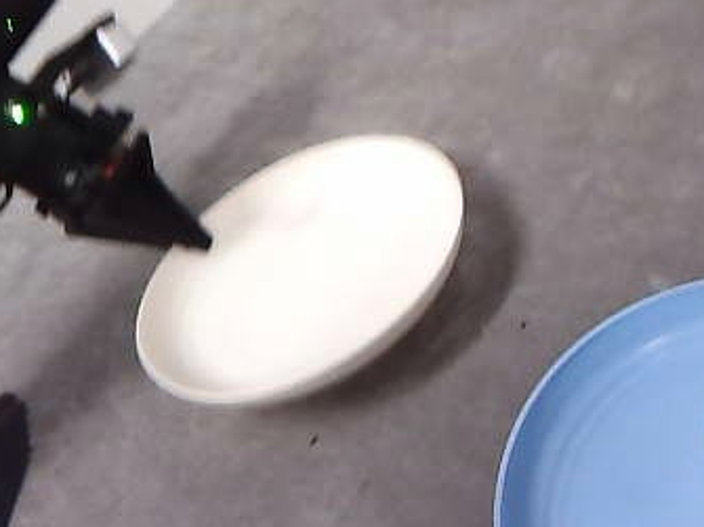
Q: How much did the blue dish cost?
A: The photo can't tell that.
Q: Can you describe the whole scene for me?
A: A black mechanical gripper with a small green light reaches in from the upper left to the rim of a white, shallow dish. The dish is tilted and casts a shadow on a mottled grey surface. Part of a round blue dish is visible at the lower right, and a dark object pokes in at the lower left.
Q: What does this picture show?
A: A black robotic gripper is at the edge of a tilted white dish above a grey surface, with part of a blue dish nearby.
Q: what's the real distance the spot at pixel [623, 362] to the plate near [305, 263]
Report lengths in millimetres. A rough figure will do. Format: JSON
A: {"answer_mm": 207}
